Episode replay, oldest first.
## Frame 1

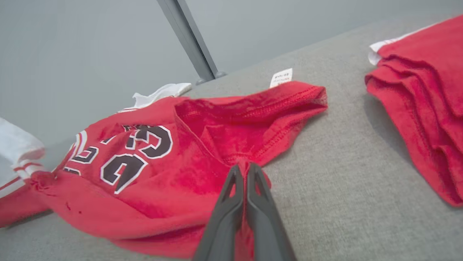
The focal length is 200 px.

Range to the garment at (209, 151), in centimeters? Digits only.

16.5

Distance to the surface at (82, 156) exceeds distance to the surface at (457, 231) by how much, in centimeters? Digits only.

15.3

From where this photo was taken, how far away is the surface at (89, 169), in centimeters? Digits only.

23.1

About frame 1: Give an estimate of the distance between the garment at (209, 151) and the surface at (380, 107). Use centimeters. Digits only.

14.9

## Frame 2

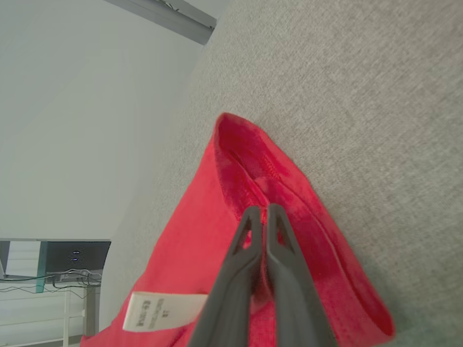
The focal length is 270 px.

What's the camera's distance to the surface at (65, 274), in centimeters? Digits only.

169.4

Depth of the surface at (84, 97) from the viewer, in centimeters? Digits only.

66.5

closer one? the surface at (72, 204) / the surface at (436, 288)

surface at (436, 288)

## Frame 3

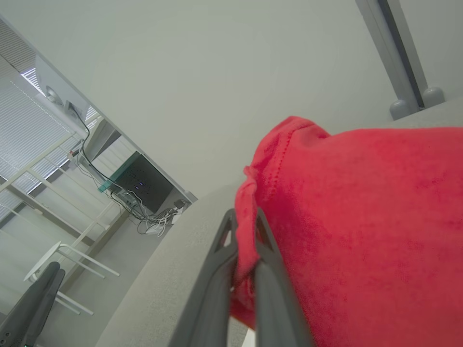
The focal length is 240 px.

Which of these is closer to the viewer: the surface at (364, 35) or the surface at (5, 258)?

surface at (364, 35)

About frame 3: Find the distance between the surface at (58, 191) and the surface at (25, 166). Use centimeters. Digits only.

32.2

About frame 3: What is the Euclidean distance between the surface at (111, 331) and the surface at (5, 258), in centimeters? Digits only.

222.6

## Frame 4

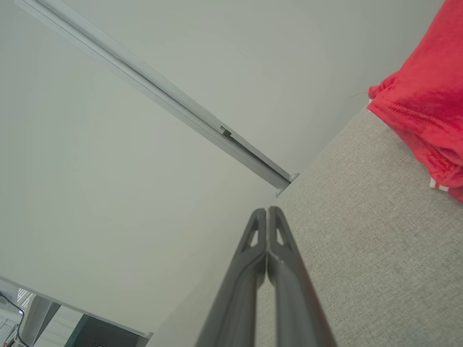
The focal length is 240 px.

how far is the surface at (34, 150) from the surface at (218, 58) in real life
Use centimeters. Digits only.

62.3

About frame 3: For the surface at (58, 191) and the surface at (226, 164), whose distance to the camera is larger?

surface at (58, 191)

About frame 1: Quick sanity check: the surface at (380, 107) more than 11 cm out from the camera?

Yes

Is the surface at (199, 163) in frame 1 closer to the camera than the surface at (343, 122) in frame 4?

Yes

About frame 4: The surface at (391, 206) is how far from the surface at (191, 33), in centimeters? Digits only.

61.1

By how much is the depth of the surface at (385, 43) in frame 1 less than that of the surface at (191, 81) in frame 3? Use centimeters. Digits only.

60.3

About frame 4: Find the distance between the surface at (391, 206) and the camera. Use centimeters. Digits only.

19.1

